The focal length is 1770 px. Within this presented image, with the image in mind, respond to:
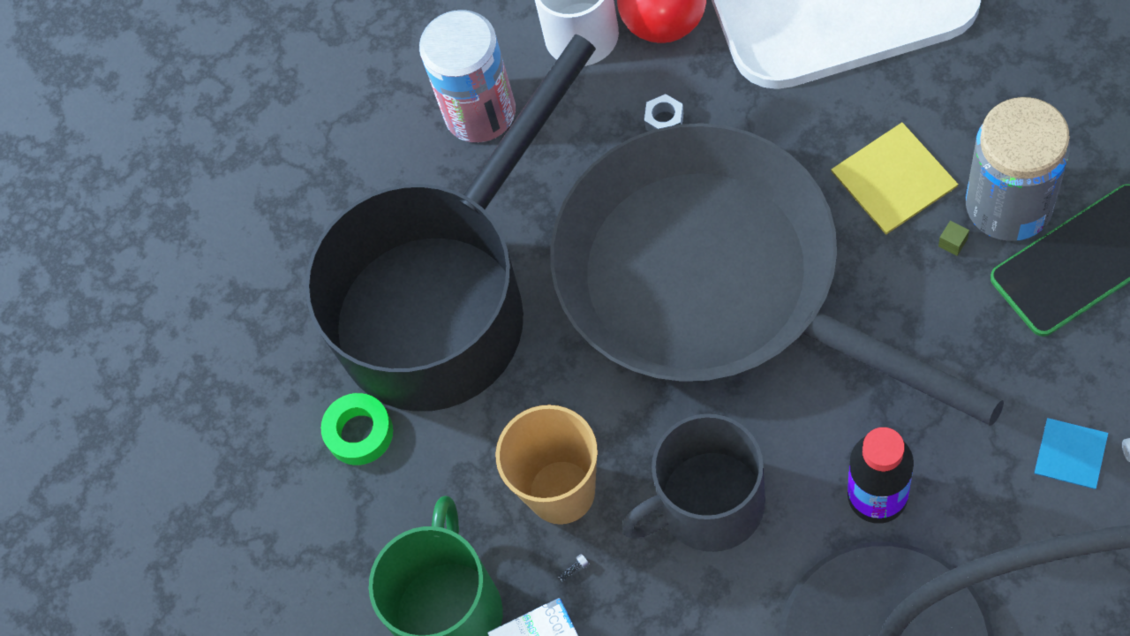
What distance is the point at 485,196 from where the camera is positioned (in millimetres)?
1472

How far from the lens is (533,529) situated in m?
1.45

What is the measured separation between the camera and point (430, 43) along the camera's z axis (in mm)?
1505

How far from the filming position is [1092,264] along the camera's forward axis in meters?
1.47

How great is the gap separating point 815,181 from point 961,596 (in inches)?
14.43

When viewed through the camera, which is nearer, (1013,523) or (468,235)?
(1013,523)

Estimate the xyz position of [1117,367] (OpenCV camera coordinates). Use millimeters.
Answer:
(450, 40, 1442)

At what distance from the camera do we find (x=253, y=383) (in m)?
1.53

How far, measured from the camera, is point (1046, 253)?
1481mm

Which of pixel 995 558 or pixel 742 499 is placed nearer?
pixel 995 558

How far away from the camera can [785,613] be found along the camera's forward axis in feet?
4.52

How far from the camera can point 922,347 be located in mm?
1470

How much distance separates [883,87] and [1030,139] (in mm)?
206

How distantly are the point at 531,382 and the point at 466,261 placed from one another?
130 millimetres

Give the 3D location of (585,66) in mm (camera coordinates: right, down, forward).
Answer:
(19, -230, 1620)

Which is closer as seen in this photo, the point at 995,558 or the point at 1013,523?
the point at 995,558

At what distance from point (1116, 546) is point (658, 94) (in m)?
0.64

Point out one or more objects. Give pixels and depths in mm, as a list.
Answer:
- cup (549, 462): 1461 mm
- tile (1071, 453): 1415 mm
